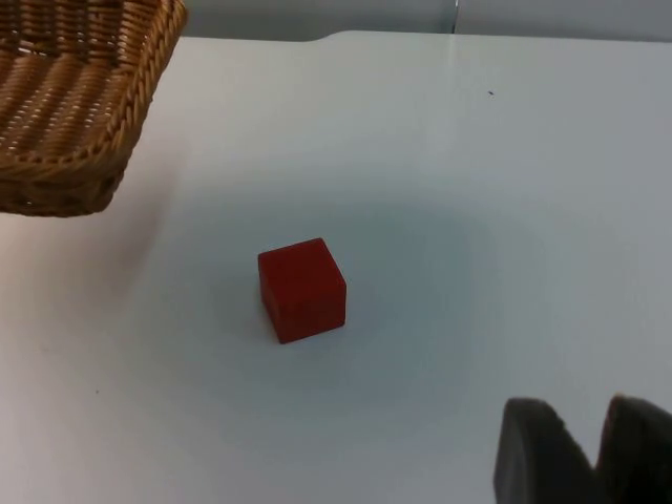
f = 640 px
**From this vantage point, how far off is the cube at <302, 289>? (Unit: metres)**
0.432 m

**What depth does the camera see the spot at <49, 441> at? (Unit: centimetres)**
41.2 cm

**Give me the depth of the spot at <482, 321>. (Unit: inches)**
18.7 in

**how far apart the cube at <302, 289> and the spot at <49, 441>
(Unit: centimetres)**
18.8 cm

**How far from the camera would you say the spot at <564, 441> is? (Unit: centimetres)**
10.1 cm

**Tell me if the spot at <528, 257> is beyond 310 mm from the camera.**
yes

